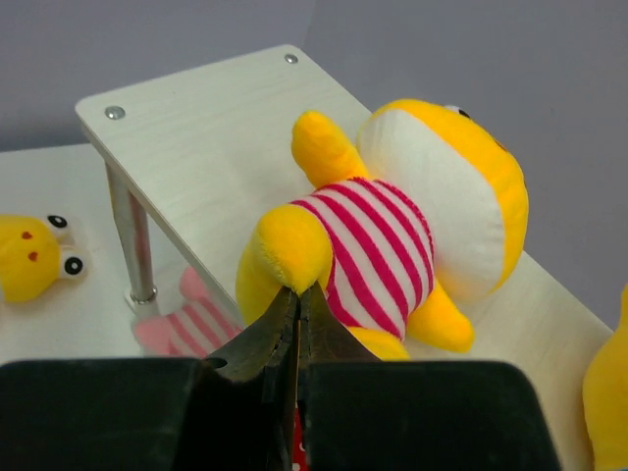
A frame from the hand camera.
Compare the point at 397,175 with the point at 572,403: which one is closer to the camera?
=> point at 397,175
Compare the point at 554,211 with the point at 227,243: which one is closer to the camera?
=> point at 227,243
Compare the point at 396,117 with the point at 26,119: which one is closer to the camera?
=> point at 396,117
